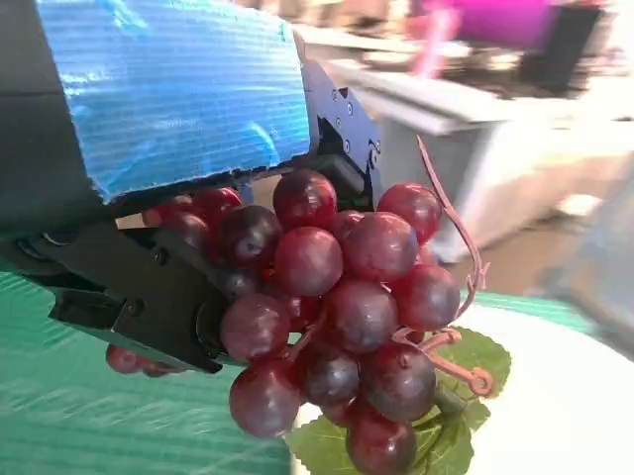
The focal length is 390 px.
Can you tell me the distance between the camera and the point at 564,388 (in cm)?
29.0

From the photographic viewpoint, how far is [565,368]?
29.7 centimetres

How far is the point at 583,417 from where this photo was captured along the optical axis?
0.899ft

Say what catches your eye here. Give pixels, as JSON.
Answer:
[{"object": "grapes", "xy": [337, 303]}]

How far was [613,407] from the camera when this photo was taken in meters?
0.27

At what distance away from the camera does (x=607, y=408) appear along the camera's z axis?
0.896ft

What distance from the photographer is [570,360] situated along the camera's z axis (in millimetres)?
299

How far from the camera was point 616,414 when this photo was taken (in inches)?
10.60
